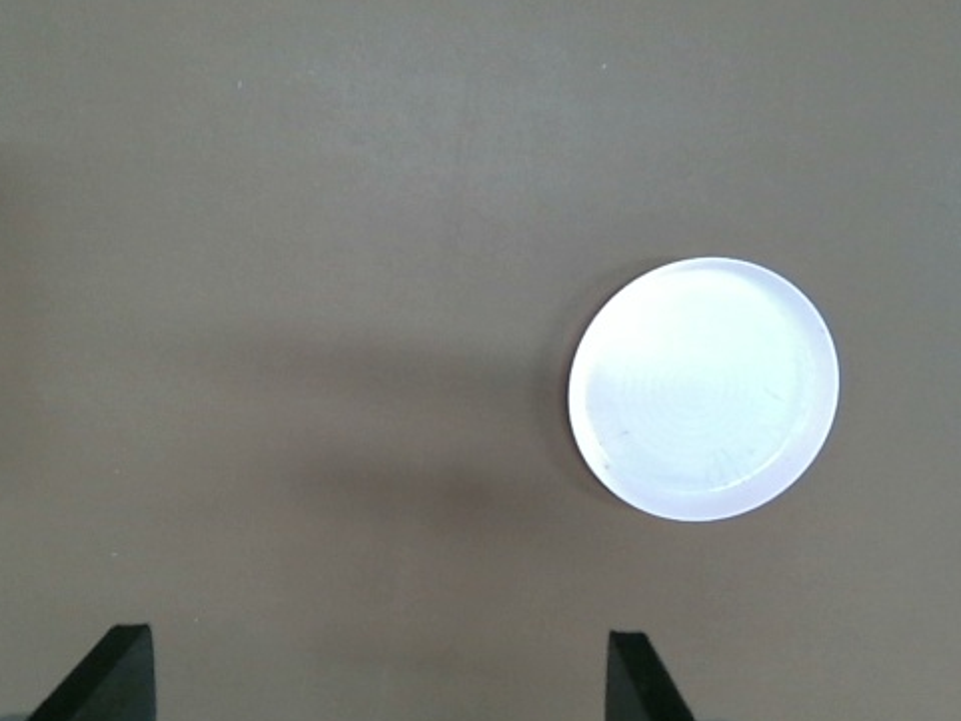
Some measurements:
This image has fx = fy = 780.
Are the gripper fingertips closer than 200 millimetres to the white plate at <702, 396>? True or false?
false

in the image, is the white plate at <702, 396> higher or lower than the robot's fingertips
higher

